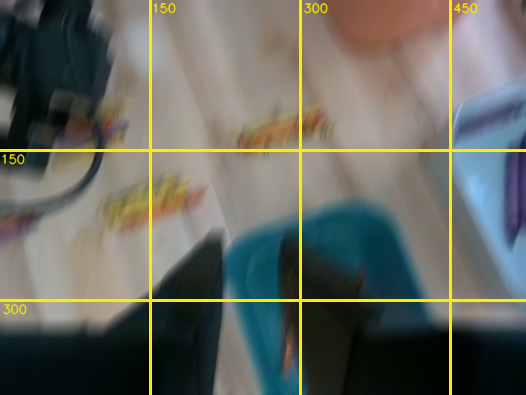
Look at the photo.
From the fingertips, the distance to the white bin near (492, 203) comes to 335 millimetres.
